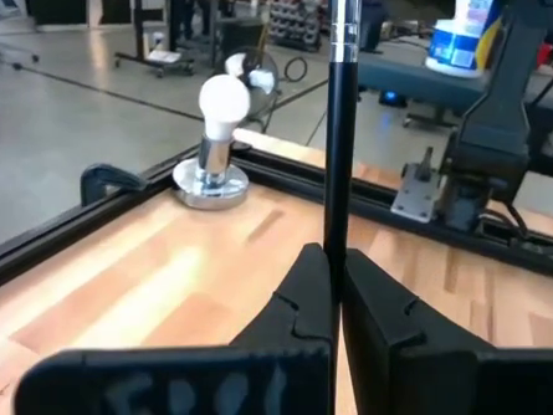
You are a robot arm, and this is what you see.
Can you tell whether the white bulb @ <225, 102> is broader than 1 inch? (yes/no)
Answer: yes
